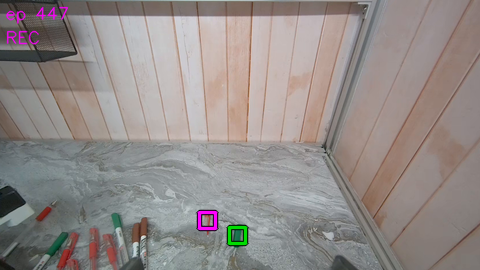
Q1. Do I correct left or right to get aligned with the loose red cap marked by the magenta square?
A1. left

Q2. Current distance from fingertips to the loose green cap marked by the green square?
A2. 29.1 centimetres

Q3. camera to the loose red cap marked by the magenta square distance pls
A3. 40.8 centimetres

